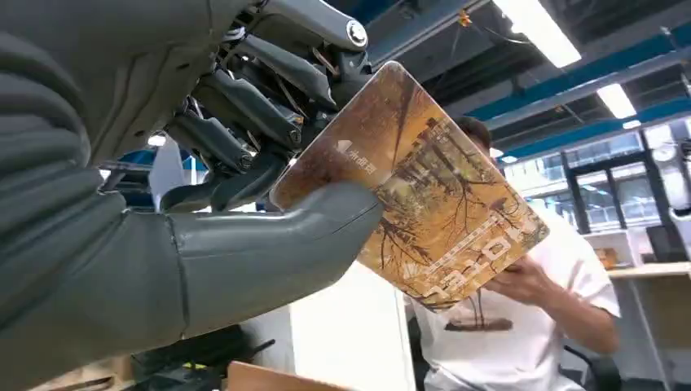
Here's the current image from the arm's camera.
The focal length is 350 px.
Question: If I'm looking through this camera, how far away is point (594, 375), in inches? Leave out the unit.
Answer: 30.3

